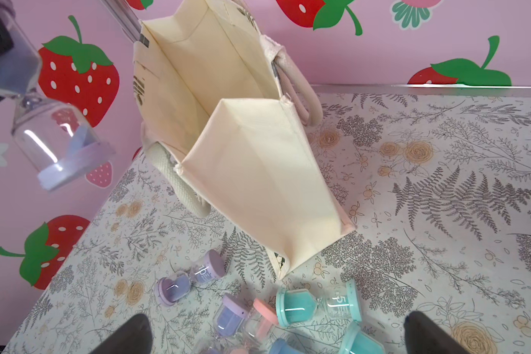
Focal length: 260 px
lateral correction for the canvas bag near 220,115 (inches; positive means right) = -2
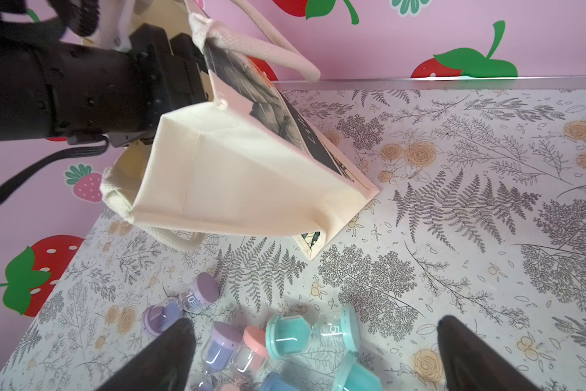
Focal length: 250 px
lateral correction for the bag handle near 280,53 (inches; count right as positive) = -1
